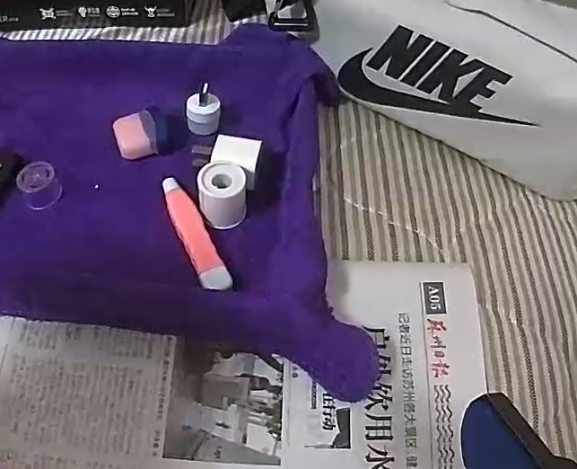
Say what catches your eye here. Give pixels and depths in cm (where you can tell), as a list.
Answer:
- pink eraser (139, 133): 35.5 cm
- Nike bag (502, 1): 31.5 cm
- white plug (234, 154): 33.9 cm
- pink tube (197, 232): 32.0 cm
- clear cap (39, 184)
- purple towel (80, 272)

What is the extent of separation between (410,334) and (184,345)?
12.8 centimetres

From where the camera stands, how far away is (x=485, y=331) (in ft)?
1.042

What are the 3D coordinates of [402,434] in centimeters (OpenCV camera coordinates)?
(6.2, 10.5, 27.5)

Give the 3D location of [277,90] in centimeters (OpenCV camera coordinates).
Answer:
(-0.7, -10.4, 39.0)

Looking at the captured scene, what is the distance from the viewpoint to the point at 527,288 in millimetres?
337

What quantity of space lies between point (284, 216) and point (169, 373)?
111 mm

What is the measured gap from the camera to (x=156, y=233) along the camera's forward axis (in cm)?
33.1

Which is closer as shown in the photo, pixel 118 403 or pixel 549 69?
pixel 118 403

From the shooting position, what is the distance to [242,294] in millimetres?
275

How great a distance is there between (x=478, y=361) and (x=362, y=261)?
9.3 cm

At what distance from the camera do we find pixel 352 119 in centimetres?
41.2

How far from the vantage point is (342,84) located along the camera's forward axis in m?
0.398

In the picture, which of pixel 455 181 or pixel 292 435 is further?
pixel 455 181

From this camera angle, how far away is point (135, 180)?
35.3 cm

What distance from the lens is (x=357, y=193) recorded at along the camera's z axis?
37.1 cm

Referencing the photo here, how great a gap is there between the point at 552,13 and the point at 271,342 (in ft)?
0.880

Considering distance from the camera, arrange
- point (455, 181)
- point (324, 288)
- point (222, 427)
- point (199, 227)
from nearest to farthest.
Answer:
point (222, 427), point (324, 288), point (199, 227), point (455, 181)
